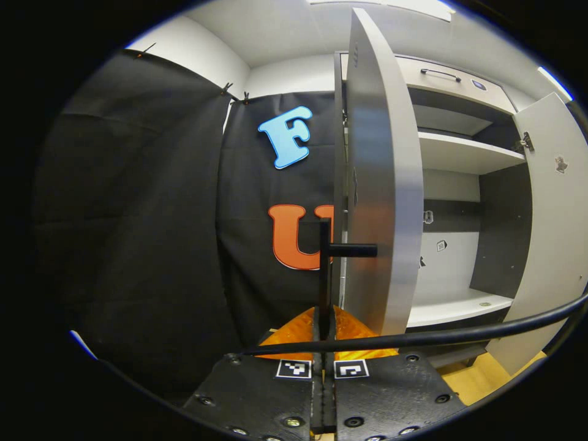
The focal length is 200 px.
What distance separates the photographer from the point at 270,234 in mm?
823

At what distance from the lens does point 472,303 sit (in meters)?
0.314

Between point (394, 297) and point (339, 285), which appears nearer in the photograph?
point (394, 297)

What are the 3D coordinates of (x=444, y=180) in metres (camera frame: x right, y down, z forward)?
(0.460, -0.145, 0.466)

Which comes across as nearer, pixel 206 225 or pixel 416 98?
pixel 416 98

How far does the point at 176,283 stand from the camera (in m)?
0.590

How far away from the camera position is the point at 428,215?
0.488 m

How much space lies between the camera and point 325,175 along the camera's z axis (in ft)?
2.555

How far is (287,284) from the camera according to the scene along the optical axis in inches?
32.14

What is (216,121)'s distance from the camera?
728 mm

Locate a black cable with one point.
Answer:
[489, 328]

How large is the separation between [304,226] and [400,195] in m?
0.699

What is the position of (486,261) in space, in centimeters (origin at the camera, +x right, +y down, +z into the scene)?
(59.6, 15.0, 38.1)

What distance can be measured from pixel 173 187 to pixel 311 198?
543mm

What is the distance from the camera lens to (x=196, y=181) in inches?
27.10

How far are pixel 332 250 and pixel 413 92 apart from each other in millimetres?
453

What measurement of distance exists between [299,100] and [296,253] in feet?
2.729

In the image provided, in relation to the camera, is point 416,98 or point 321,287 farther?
point 416,98
